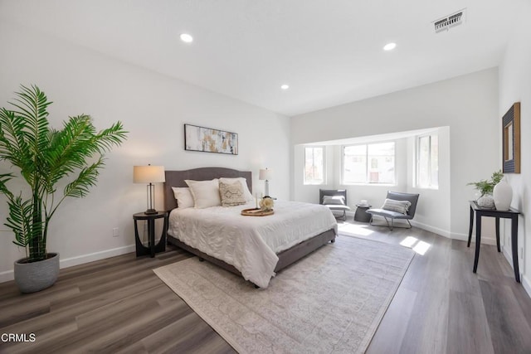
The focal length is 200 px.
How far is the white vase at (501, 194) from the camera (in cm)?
224.6
